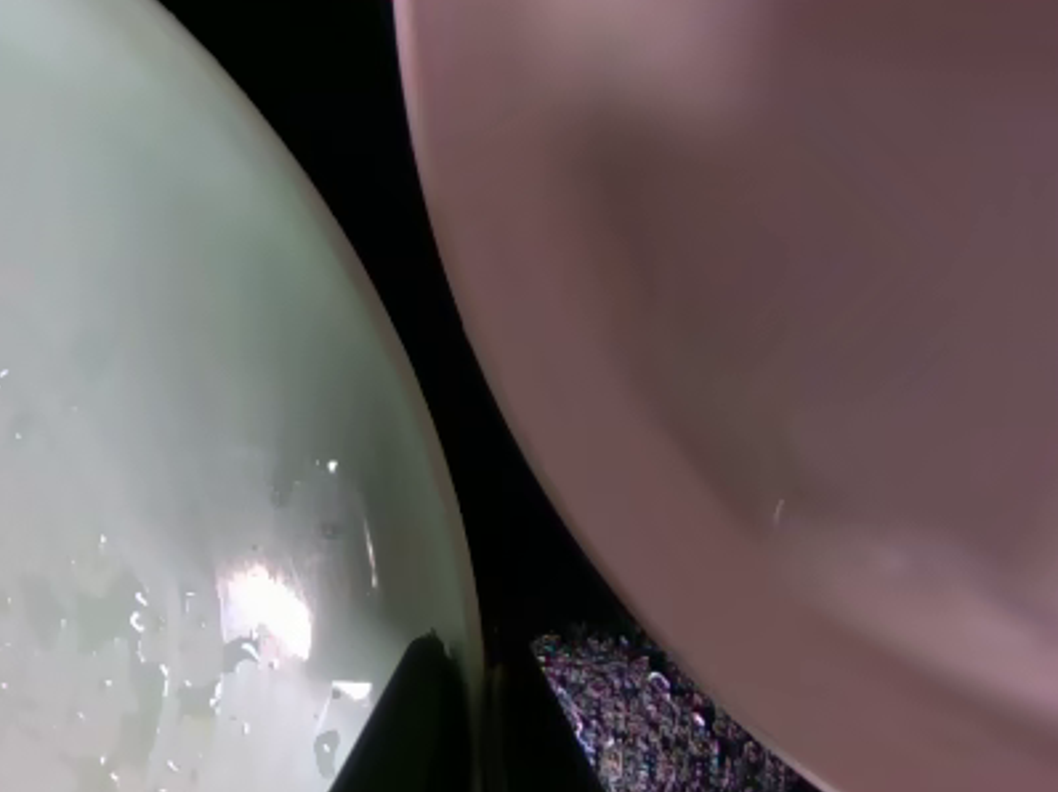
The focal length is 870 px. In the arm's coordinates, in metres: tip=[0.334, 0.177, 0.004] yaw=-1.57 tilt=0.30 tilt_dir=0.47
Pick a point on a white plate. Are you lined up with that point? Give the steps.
White plate: pixel (25, 453)
Where the gripper would land: (462, 667)
Gap right in the image ≈ -0.056 m
Gap up in the image ≈ 0.024 m
Image right, in the arm's axes = (cos(yaw), sin(yaw)) = (cos(-1.57), sin(-1.57)) = (0.001, -1.000)
Image up, in the arm's axes = (-sin(yaw), cos(yaw)) = (1.000, 0.001)
Move = gap right * image right + gap up * image up = -0.056 * (0.001, -1.000) + 0.024 * (1.000, 0.001) = (0.024, 0.056) m
Goal = tip + move = (0.334, 0.177) + (0.024, 0.056) = (0.358, 0.233) m
Distance to move = sqrt(0.024^2 + 0.056^2) = 0.061 m
Lined up (within 0.02 m)? 0.061 >= 0.02, so no
